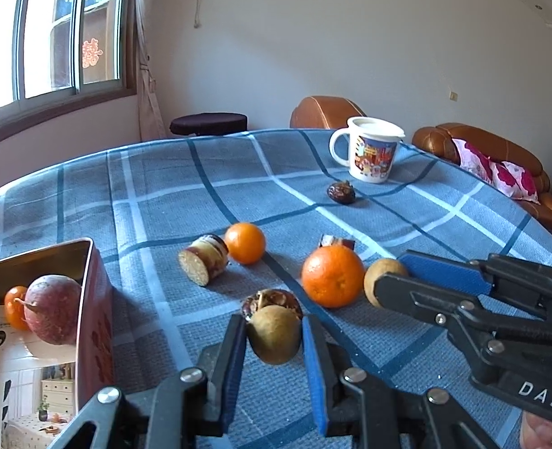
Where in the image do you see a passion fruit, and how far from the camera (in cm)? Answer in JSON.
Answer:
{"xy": [52, 310], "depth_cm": 12.4}

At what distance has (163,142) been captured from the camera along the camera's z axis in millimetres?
392

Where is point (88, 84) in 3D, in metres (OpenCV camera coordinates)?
(-1.231, -0.978, 1.362)

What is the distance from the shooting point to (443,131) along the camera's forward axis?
7.070ft

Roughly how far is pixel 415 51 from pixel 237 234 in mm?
2772

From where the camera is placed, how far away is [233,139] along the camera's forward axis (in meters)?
0.435

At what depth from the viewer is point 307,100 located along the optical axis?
1.581 m

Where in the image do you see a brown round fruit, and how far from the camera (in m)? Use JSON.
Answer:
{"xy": [274, 333], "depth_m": 0.108}

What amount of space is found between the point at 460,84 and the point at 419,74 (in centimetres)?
52.4

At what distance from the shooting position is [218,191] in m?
0.362

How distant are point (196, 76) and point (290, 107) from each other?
894 mm

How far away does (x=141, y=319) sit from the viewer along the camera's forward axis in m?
0.176

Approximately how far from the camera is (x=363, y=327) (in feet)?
0.615

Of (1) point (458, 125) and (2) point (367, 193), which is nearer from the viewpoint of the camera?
(2) point (367, 193)

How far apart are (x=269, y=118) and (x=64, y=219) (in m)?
2.321

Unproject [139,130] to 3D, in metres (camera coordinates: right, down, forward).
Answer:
(-1.166, -0.833, 2.086)

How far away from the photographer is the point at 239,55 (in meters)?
2.088

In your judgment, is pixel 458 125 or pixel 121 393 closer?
pixel 121 393

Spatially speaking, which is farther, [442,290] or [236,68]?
[236,68]
